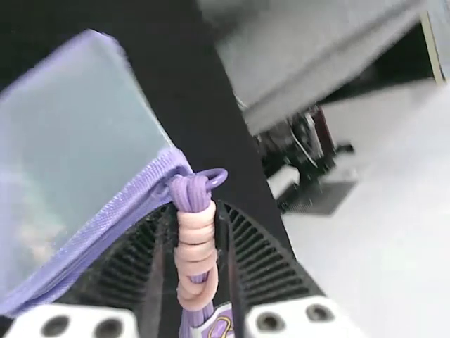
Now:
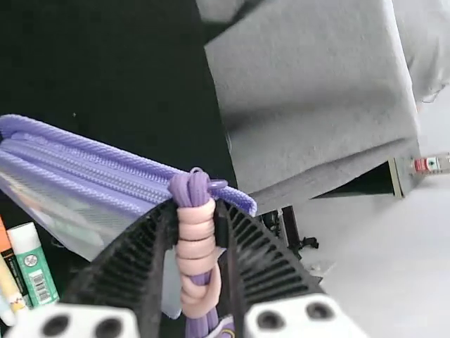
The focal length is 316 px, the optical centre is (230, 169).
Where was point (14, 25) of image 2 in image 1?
out of view
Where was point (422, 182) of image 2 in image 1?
out of view
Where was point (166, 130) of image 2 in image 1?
[132, 40]
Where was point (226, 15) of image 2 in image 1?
out of view
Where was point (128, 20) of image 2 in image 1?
out of view
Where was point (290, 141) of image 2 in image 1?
[288, 31]
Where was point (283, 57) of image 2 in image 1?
out of view
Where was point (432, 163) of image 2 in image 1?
out of view
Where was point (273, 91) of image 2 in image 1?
out of view
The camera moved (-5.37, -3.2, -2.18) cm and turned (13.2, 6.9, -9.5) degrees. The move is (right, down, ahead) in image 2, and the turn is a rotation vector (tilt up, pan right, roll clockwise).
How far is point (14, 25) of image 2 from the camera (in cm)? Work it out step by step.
Same point in image 1: out of view, so can't triangulate
Depth by eye ≈ 27.5 cm
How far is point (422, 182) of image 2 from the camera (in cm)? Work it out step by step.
Same point in image 1: out of view, so can't triangulate
Depth by eye ≈ 143.7 cm
